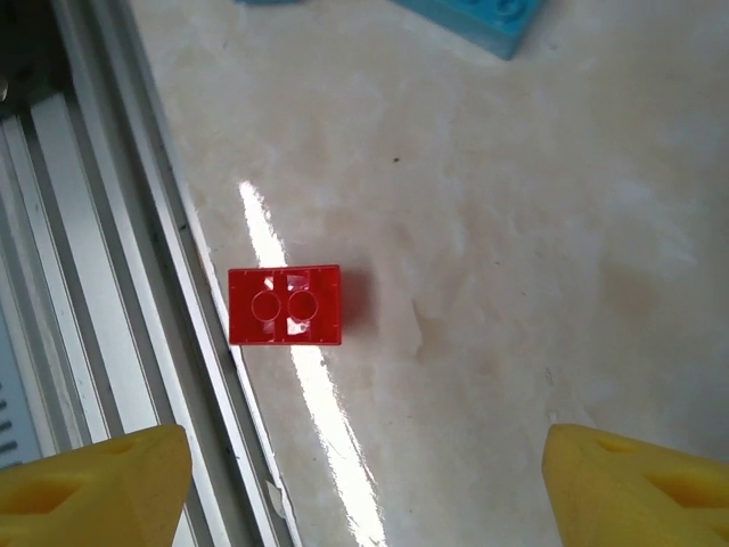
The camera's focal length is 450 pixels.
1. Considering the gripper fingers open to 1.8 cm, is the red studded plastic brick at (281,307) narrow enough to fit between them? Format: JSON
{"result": false}
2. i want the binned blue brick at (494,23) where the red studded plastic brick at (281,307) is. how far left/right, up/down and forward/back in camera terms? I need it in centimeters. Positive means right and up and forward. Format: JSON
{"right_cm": -8.4, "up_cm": -11.0, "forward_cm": 1.3}
